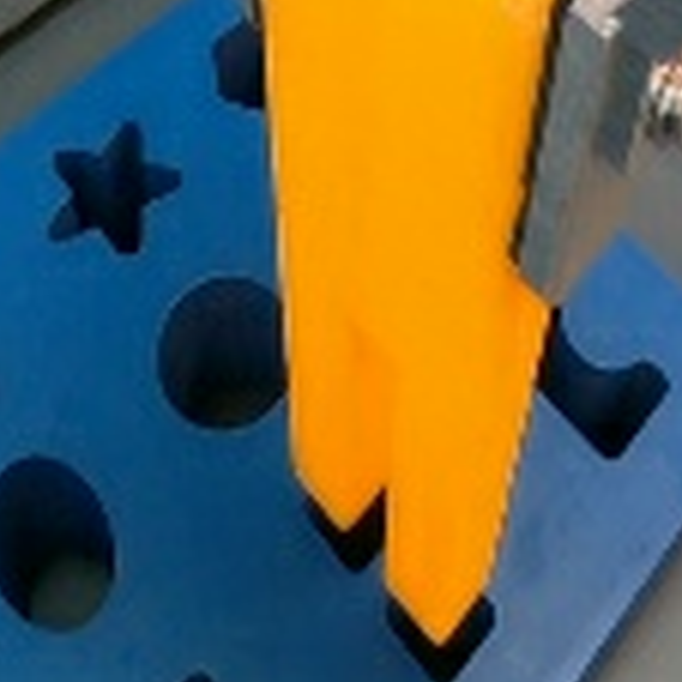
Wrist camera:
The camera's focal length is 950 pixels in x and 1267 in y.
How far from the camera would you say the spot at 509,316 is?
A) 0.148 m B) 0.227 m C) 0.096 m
A)
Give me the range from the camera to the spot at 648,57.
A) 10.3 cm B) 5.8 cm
A)
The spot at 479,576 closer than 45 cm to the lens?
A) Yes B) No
A)
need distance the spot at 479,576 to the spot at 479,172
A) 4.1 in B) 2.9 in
A)
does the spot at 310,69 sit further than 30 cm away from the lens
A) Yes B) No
B)
